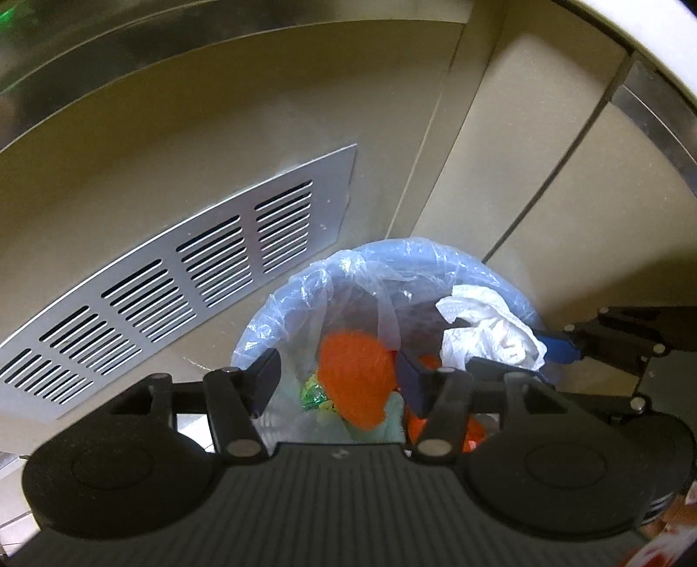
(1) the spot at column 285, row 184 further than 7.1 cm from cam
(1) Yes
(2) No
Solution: 1
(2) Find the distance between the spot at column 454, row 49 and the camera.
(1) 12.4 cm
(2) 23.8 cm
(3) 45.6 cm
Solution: 1
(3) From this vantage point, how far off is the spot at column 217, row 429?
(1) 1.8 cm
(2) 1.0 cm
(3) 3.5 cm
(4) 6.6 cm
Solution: 4
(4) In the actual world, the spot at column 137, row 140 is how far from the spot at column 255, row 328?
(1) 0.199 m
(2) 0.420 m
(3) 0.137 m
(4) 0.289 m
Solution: 3
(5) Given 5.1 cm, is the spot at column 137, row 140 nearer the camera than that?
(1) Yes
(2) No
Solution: 2
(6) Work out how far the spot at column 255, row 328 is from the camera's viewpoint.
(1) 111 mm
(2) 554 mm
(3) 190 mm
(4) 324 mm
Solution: 3
